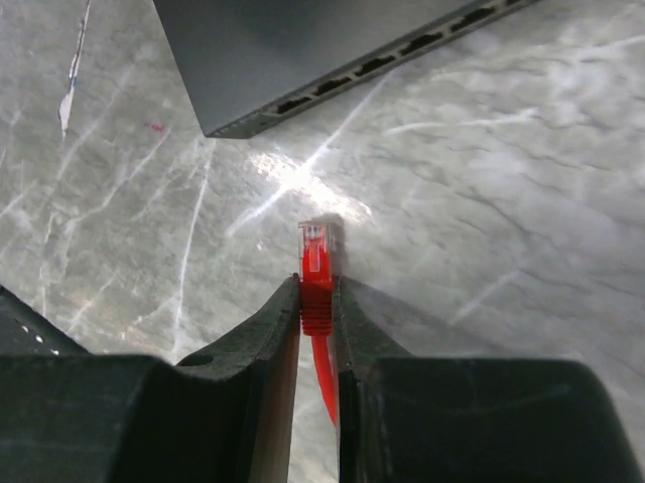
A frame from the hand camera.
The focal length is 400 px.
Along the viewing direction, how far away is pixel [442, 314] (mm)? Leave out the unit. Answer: 141
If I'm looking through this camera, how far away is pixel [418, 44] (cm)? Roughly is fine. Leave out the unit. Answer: 11
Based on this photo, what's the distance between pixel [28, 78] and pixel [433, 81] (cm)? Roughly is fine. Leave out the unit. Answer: 19
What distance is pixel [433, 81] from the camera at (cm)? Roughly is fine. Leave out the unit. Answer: 13
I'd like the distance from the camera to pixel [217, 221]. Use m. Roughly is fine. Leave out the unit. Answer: 0.17
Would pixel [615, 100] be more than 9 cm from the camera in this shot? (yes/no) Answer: Yes.
